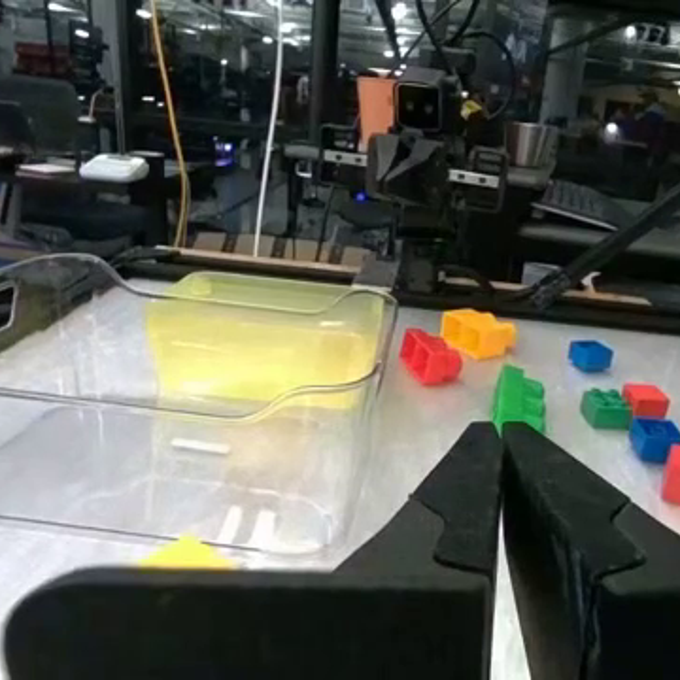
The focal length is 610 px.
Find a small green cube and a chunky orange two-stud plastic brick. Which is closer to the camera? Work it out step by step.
Small green cube: pixel (603, 407), depth: about 50.5 cm
Chunky orange two-stud plastic brick: pixel (482, 337), depth: about 61.4 cm
Comparison: 50.5 < 61.4
Closer: small green cube
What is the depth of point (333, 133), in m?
0.586
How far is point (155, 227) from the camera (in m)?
2.436
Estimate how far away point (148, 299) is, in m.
0.459
